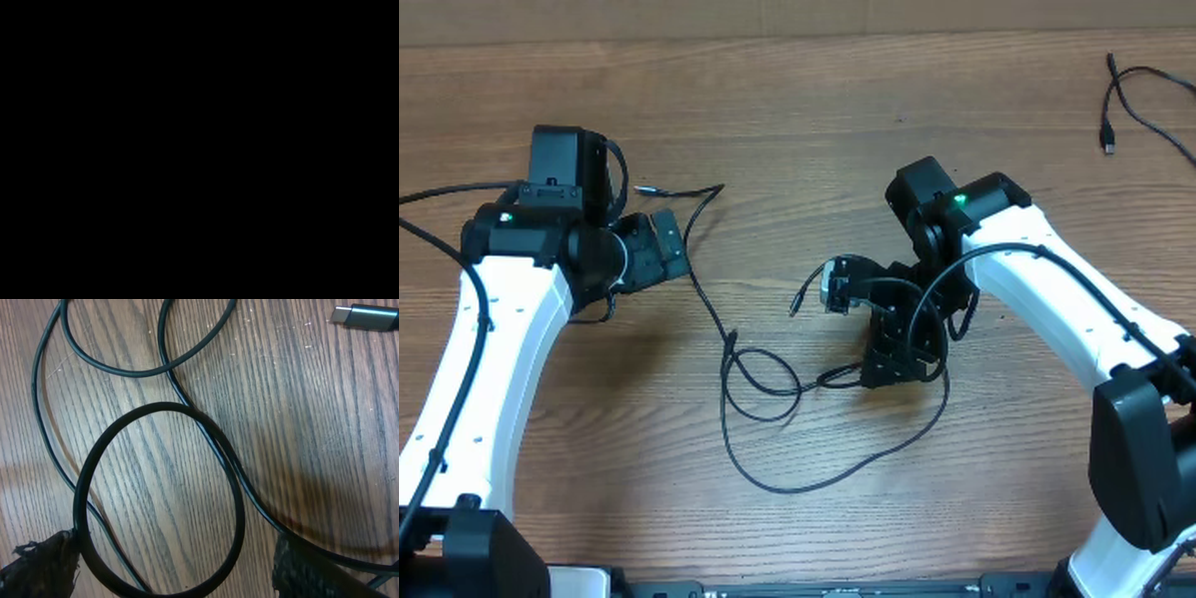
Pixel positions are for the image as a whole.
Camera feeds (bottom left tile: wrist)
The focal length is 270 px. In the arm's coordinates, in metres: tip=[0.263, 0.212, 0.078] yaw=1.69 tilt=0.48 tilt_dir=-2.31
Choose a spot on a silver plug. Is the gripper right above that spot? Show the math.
Silver plug: at (364, 315)
Where the gripper would land: (221, 491)
Error right in the image ~ 0.073 m
Error up in the image ~ 0.099 m
Image right, in the arm's axes = (cos(yaw), sin(yaw)) = (cos(1.69), sin(1.69)) = (-0.119, 0.993)
Image up, in the arm's axes = (-sin(yaw), cos(yaw)) = (-0.993, -0.119)
Move = error right * image right + error up * image up = 0.073 * (-0.119, 0.993) + 0.099 * (-0.993, -0.119) = (-0.107, 0.061) m
New position = tip + move = (0.263, 0.212) + (-0.107, 0.061) = (0.156, 0.273) m
Distance to move = sqrt((-0.107)**2 + 0.061**2) = 0.123 m
Lined up (within 0.02 m)? 0.123 >= 0.02, so no
